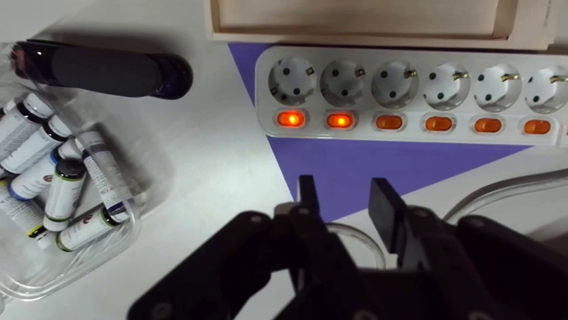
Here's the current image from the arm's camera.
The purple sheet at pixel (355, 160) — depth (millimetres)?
322 millimetres
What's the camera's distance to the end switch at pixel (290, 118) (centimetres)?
27.4 centimetres
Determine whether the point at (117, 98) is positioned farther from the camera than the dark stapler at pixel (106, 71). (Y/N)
Y
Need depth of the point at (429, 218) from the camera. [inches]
5.0 inches
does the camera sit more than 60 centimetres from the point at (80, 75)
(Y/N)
N
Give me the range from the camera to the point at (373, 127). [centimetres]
27.8 centimetres
